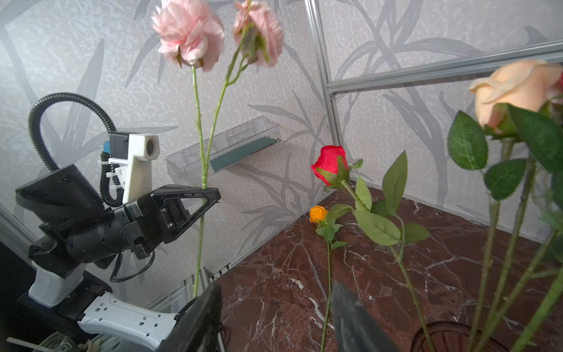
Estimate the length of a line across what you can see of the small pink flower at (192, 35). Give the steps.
True size ≈ 6.3 cm
Endpoints: (161, 35), (224, 35)
Size in pixels = 224 - 161 = 63 px
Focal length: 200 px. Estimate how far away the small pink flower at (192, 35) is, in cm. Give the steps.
Distance from the camera = focal length · true size / size in pixels = 200 · 6.3 / 63 = 20.0 cm
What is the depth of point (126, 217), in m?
0.230
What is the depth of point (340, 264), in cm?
57.7
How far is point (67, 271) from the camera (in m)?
0.271
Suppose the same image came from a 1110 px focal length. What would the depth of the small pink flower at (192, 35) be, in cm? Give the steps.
Distance from the camera = focal length · true size / size in pixels = 1110 · 6.3 / 63 = 111.0 cm
